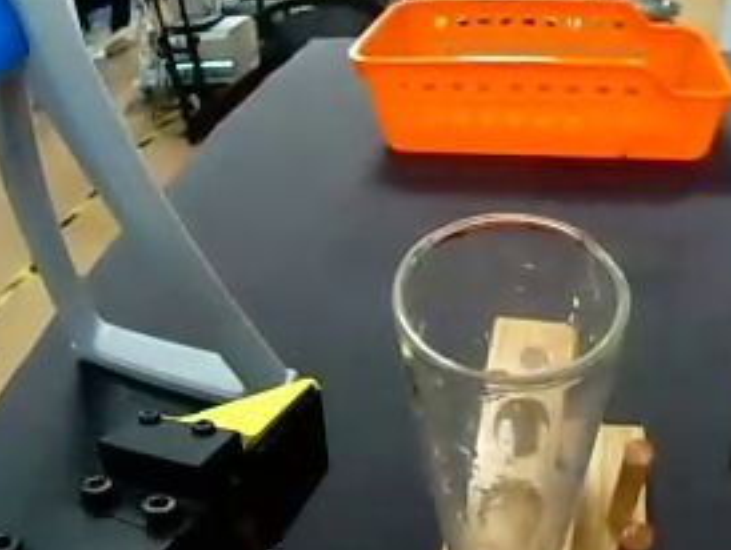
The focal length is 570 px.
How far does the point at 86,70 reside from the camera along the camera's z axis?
0.630 feet

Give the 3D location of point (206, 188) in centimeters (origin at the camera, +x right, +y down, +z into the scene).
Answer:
(-14.0, -6.9, 47.5)

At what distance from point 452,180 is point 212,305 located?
0.751 feet

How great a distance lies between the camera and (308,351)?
327 mm

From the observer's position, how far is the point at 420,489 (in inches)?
9.93

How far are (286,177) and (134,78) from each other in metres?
3.06

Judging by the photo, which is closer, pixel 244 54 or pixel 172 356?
pixel 172 356

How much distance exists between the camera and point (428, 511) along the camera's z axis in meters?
0.24

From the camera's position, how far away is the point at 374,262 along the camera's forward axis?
36.9cm

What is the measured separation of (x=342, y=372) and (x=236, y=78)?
238.9 centimetres

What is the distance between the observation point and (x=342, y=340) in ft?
1.08

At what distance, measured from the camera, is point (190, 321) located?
363 mm

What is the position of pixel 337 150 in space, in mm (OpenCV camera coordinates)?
(-26, -104, 478)

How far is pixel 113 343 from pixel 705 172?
1.432 feet

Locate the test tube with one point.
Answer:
(505, 436)

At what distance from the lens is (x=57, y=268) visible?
0.969ft

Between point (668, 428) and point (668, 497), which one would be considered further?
point (668, 428)
